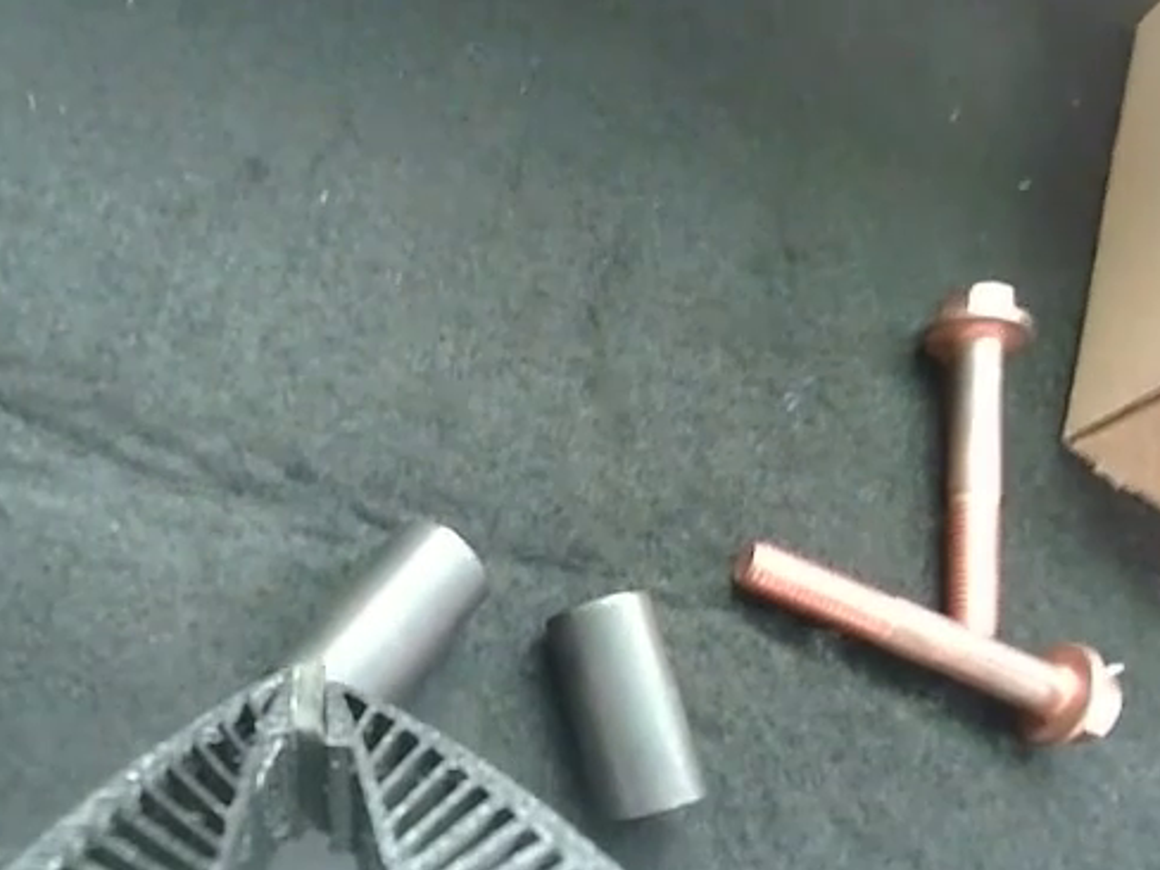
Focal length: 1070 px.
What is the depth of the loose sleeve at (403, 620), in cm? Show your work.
Actual span ≈ 1.6 cm
Opposite edges: (359, 583), (440, 652)
Apparent span = √((440 - 359)² + (652 - 583)²) = 106 px
Depth = focal length · actual span / apparent span = 1070 · 1.6 / 106 = 16.2 cm
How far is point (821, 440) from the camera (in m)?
0.20
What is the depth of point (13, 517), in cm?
15.9
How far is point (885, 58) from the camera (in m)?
0.25
